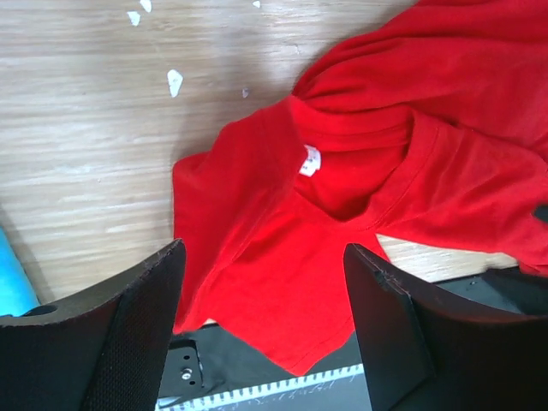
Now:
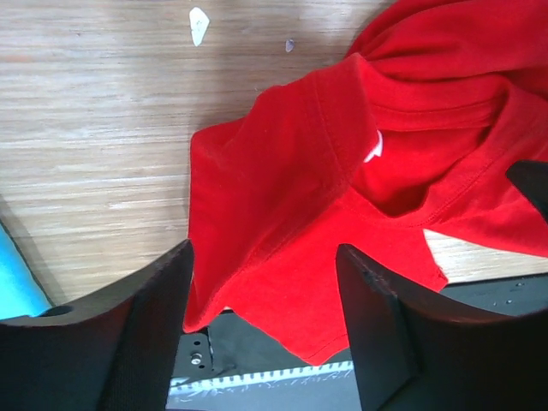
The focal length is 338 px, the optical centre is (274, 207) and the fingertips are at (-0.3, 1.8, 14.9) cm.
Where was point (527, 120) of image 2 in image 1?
[434, 137]
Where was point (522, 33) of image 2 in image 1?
[415, 75]
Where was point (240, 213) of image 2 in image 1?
[213, 220]
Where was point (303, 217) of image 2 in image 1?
[258, 218]
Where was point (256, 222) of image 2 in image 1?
[225, 225]
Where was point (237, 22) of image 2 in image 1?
[204, 78]
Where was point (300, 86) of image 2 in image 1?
[251, 121]
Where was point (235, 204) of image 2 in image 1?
[209, 214]
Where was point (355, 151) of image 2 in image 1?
[292, 162]
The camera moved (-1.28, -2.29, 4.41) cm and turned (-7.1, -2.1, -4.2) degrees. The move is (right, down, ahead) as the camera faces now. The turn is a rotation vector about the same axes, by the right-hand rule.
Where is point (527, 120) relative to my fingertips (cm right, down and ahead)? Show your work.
Same point in image 1: (434, 137)
Lens distortion: small
Without the rotation = (434, 137) rotated by (7.1, 2.1, 4.2) degrees = (462, 103)
Parallax in x = 462 − 527 = -65 px
Pixels from centre = 462 − 274 = 188 px
Depth = (focal length × move right − pixels from centre × move ahead) ÷ parallax = (338 × (-1.28) − 188 × 4.41) ÷ (-65) = (-432.64 − 829.08) ÷ (-65) = -1261.72 ÷ (-65) = 19.4 cm
Right of the camera ≈ 14.8 cm
Down from the camera ≈ -5.1 cm
From the fingertips = (right, down, depth) − fingertips = (14.8, -5.1, 19.4) − (-0.3, 1.8, 14.9) = (15.1, -6.9, 4.5) cm
Is that point where the fingertips would close? no
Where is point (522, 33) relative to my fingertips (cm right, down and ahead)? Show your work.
Same point in image 1: (415, 75)
Lens distortion: small
Without the rotation = (415, 75) rotated by (7.1, 2.1, 4.2) degrees = (450, 33)
Parallax in x = 450 − 522 = -72 px
Pixels from centre = 450 − 274 = 176 px
Depth = (focal length × move right − pixels from centre × move ahead) ÷ parallax = (338 × (-1.28) − 176 × 4.41) ÷ (-72) = (-432.64 − 776.16) ÷ (-72) = -1208.8 ÷ (-72) = 16.8 cm
Right of the camera ≈ 12.5 cm
Down from the camera ≈ -8.8 cm
From the fingertips = (right, down, depth) − fingertips = (12.5, -8.8, 16.8) − (-0.3, 1.8, 14.9) = (12.8, -10.6, 1.9) cm
Is that point where the fingertips would close? no
